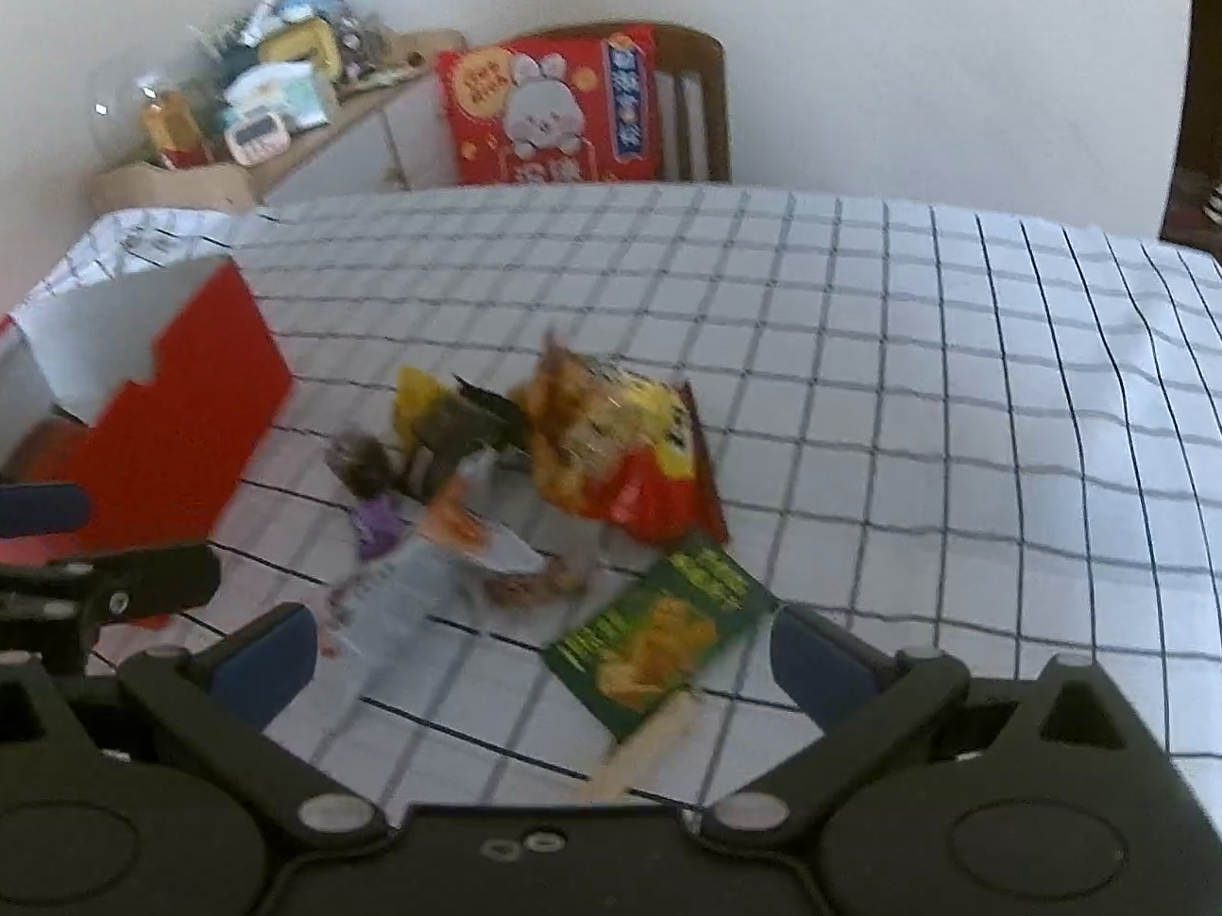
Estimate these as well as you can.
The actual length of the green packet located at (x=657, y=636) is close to 8.6 cm.
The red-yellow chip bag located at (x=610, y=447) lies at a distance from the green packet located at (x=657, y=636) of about 7.9 cm.
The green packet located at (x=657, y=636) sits 26.6 cm from the camera.
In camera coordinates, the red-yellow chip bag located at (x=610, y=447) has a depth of 28.9 cm.
